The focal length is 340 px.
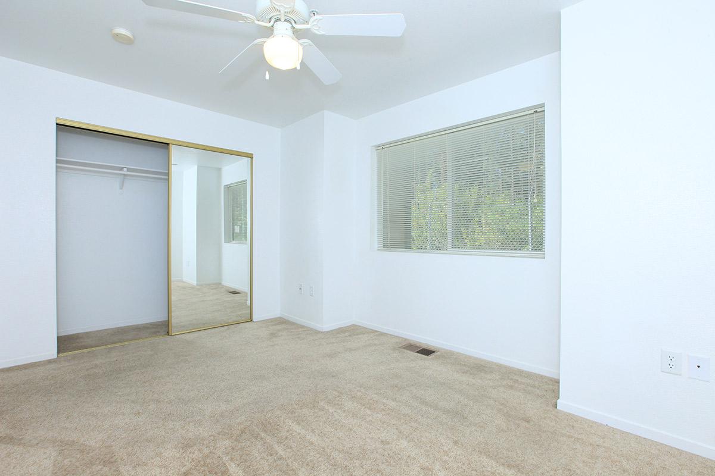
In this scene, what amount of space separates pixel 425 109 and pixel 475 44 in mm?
992

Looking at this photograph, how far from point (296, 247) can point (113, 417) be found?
2.56 m

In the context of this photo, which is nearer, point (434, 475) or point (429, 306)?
point (434, 475)

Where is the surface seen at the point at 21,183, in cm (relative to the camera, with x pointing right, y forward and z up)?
(-282, 282, 46)

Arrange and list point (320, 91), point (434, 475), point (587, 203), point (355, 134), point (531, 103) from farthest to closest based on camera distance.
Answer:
point (355, 134)
point (320, 91)
point (531, 103)
point (587, 203)
point (434, 475)

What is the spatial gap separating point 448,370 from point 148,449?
82.2 inches

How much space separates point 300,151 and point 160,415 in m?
3.12

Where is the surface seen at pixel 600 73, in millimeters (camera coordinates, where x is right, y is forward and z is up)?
(1449, 2002, 981)

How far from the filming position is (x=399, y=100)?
3.58 metres

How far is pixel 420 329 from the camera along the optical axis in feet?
11.6

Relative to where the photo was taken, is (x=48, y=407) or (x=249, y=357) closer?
(x=48, y=407)

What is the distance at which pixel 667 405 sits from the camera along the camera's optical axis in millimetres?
1801

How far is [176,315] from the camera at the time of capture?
3.77 metres

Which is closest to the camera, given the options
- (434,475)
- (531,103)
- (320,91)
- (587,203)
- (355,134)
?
(434,475)

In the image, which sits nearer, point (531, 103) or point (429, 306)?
point (531, 103)

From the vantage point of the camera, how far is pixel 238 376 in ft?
8.64

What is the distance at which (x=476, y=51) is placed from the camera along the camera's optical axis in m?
2.59

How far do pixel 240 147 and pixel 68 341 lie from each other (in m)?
2.76

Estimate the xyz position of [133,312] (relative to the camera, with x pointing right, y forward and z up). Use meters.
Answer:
(-2.74, 4.11, -0.91)

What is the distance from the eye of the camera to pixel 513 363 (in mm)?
2836

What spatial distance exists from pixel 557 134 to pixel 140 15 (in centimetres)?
304

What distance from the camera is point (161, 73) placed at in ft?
9.80

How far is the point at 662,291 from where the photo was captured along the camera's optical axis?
1.81 meters
